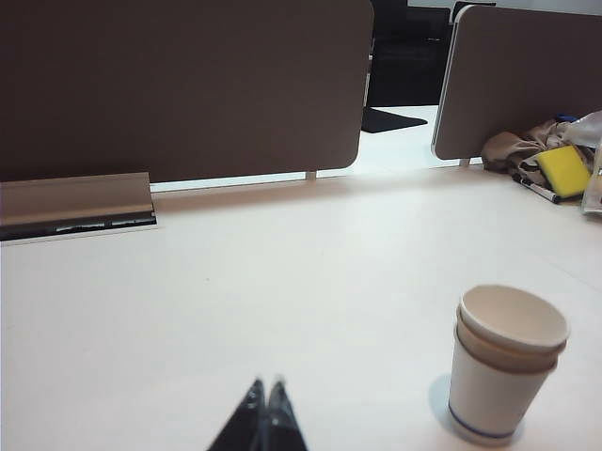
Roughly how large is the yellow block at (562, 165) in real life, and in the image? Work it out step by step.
Actual size ≈ 10.1 cm
Endpoints: (553, 150), (578, 193)
Size in pixels = √((578 − 553)² + (193 − 150)²) = 50 px
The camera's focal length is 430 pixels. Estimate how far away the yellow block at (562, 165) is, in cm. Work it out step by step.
Distance = focal length × actual size ÷ size in pixels = 430 × 10.1 ÷ 50 = 86.9 cm
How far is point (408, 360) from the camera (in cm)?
42.1
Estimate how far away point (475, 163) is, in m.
1.056
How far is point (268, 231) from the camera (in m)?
0.663
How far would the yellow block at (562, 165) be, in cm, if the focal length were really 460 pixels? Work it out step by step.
Distance = focal length × actual size ÷ size in pixels = 460 × 10.1 ÷ 50 = 92.9 cm
